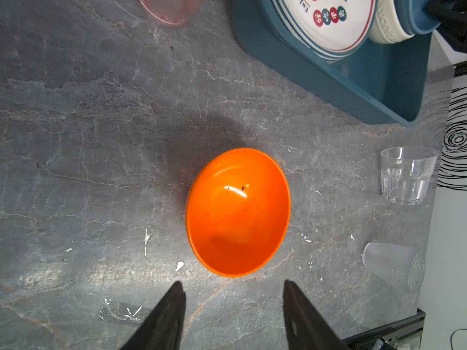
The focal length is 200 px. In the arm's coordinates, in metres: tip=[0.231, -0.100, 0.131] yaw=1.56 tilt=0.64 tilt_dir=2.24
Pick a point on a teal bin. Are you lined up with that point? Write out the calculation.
Teal bin: pixel (372, 84)
Going straight down, the gripper lands at: (186, 240)
Gap right in the image ≈ 0.375 m
Gap up in the image ≈ 0.194 m
Image right, in the arm's axes = (cos(yaw), sin(yaw)) = (cos(1.56), sin(1.56)) = (0.011, 1.000)
Image up, in the arm's axes = (-sin(yaw), cos(yaw)) = (-1.000, 0.011)
Move = gap right × image right + gap up × image up = 0.375 × (0.011, 1.000) + 0.194 × (-1.000, 0.011) = (-0.190, 0.377) m
New position = tip + move = (0.231, -0.100) + (-0.190, 0.377) = (0.041, 0.277) m
Length of the move = √((-0.190)² + 0.377²) = 0.422 m
Lined up (within 0.02 m)? 0.422 ≥ 0.02, so no
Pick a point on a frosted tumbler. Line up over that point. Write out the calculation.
Frosted tumbler: pixel (397, 263)
Going straight down, the gripper lands at: (186, 240)
Gap right in the image ≈ 0.369 m
Gap up in the image ≈ -0.108 m
Image right, in the arm's axes = (cos(yaw), sin(yaw)) = (cos(1.56), sin(1.56)) = (0.011, 1.000)
Image up, in the arm's axes = (-sin(yaw), cos(yaw)) = (-1.000, 0.011)
Move = gap right × image right + gap up × image up = 0.369 × (0.011, 1.000) + (-0.108) × (-1.000, 0.011) = (0.112, 0.368) m
New position = tip + move = (0.231, -0.100) + (0.112, 0.368) = (0.343, 0.268) m
Length of the move = √(0.112² + 0.368²) = 0.385 m
Lined up before the move (within 0.02 m)? 0.385 ≥ 0.02, so no
